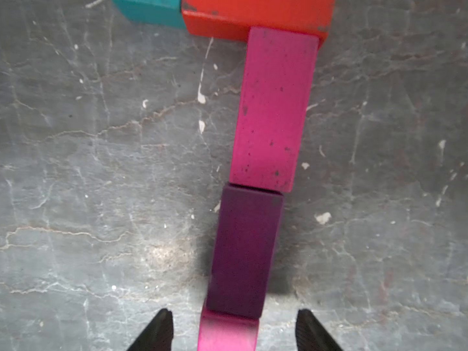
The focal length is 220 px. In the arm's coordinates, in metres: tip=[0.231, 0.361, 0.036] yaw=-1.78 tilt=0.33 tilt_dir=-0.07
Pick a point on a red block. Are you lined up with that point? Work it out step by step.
Red block: pixel (257, 17)
Going straight down, the gripper lands at: (239, 302)
Error right in the image ≈ 0.006 m
Error up in the image ≈ 0.116 m
Image right, in the arm's axes = (cos(yaw), sin(yaw)) = (cos(-1.78), sin(-1.78)) = (-0.208, -0.978)
Image up, in the arm's axes = (-sin(yaw), cos(yaw)) = (0.978, -0.208)
Move = error right × image right + error up × image up = 0.006 × (-0.208, -0.978) + 0.116 × (0.978, -0.208) = (0.112, -0.030) m
Goal = tip + move = (0.231, 0.361) + (0.112, -0.030) = (0.343, 0.331) m
Distance to move = √(0.112² + (-0.030)²) = 0.116 m
Lined up (within 0.02 m)? 0.116 ≥ 0.02, so no
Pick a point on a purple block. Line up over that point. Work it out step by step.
Purple block: pixel (246, 255)
Going straight down, the gripper lands at: (239, 302)
Error right in the image ≈ 0.002 m
Error up in the image ≈ 0.022 m
Image right, in the arm's axes = (cos(yaw), sin(yaw)) = (cos(-1.78), sin(-1.78)) = (-0.208, -0.978)
Image up, in the arm's axes = (-sin(yaw), cos(yaw)) = (0.978, -0.208)
Move = error right × image right + error up × image up = 0.002 × (-0.208, -0.978) + 0.022 × (0.978, -0.208) = (0.021, -0.007) m
Goal = tip + move = (0.231, 0.361) + (0.021, -0.007) = (0.252, 0.354) m
Distance to move = √(0.021² + (-0.007)²) = 0.022 m
Lined up already (within 0.02 m)? 0.022 ≥ 0.02, so no
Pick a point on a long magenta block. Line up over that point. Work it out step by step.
Long magenta block: pixel (274, 107)
Going straight down, the gripper lands at: (239, 302)
Error right in the image ≈ 0.014 m
Error up in the image ≈ 0.084 m
Image right, in the arm's axes = (cos(yaw), sin(yaw)) = (cos(-1.78), sin(-1.78)) = (-0.208, -0.978)
Image up, in the arm's axes = (-sin(yaw), cos(yaw)) = (0.978, -0.208)
Move = error right × image right + error up × image up = 0.014 × (-0.208, -0.978) + 0.084 × (0.978, -0.208) = (0.079, -0.031) m
Goal = tip + move = (0.231, 0.361) + (0.079, -0.031) = (0.310, 0.330) m
Distance to move = √(0.079² + (-0.031)²) = 0.085 m
Lined up already (within 0.02 m)? 0.085 ≥ 0.02, so no
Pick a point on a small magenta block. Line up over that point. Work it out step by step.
Small magenta block: pixel (228, 346)
Going straight down, the gripper lands at: (239, 302)
Error right in the image ≈ -0.006 m
Error up in the image ≈ -0.022 m
Image right, in the arm's axes = (cos(yaw), sin(yaw)) = (cos(-1.78), sin(-1.78)) = (-0.208, -0.978)
Image up, in the arm's axes = (-sin(yaw), cos(yaw)) = (0.978, -0.208)
Move = error right × image right + error up × image up = -0.006 × (-0.208, -0.978) + (-0.022) × (0.978, -0.208) = (-0.020, 0.010) m
Goal = tip + move = (0.231, 0.361) + (-0.020, 0.010) = (0.211, 0.371) m
Distance to move = √((-0.020)² + 0.010²) = 0.022 m
Lined up already (within 0.02 m)? 0.022 ≥ 0.02, so no
